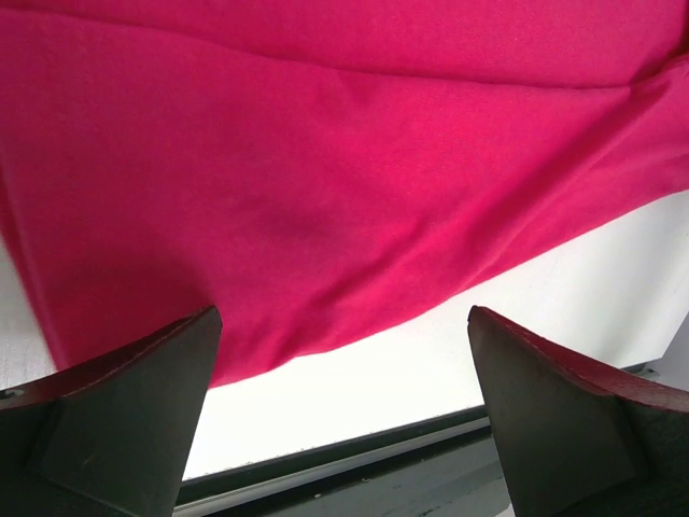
fingertip-to-hem @ (323, 347) lateral offset	Left by 0.9 centimeters.
the black rail @ (355, 452) distance (gripper tips)	14.1 centimeters.
